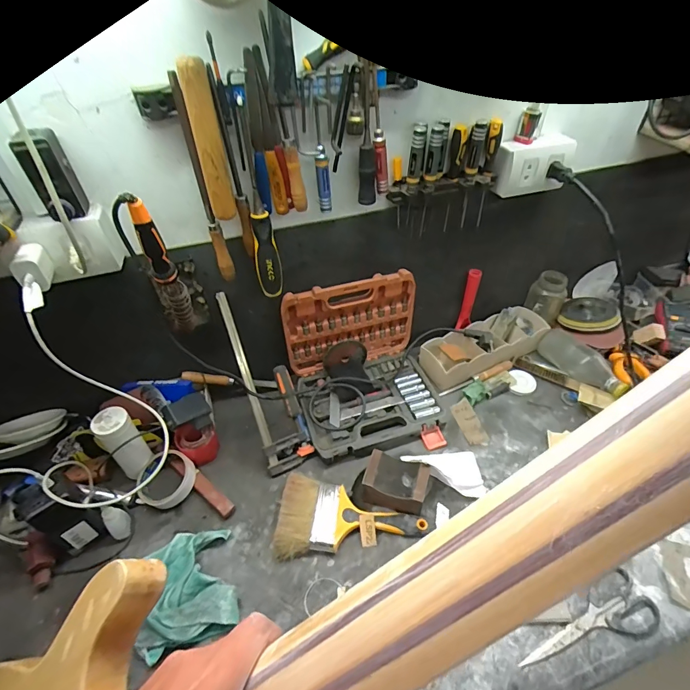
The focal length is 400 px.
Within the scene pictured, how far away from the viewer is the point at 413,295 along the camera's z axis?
29.42 inches

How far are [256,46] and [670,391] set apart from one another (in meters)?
0.493

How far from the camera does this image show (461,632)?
163mm

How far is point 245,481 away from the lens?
65.4 cm

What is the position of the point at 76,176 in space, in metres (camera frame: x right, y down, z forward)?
(-0.314, -0.198, 0.465)

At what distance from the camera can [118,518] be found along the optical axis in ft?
1.910

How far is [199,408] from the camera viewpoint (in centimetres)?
66.6

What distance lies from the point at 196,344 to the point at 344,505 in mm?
356

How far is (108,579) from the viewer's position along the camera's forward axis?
31.2 centimetres

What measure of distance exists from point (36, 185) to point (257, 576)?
1.868ft

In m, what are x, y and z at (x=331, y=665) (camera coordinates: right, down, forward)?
(-0.006, 0.151, 0.187)

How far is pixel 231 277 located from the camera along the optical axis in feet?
1.999

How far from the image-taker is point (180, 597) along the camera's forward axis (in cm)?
52.3

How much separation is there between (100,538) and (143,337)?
30.9cm

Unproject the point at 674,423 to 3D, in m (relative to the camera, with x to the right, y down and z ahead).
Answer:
(0.115, 0.028, 0.139)

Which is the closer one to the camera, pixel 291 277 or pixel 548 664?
pixel 548 664

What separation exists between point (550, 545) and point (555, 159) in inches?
25.93

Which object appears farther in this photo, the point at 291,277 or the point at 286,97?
the point at 291,277

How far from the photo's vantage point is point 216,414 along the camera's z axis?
2.548 feet

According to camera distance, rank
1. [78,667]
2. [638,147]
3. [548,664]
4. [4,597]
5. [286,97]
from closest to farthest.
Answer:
[78,667] < [286,97] < [548,664] < [4,597] < [638,147]

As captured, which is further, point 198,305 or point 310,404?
point 310,404

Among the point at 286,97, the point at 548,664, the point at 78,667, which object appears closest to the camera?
the point at 78,667

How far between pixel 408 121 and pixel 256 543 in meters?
0.651
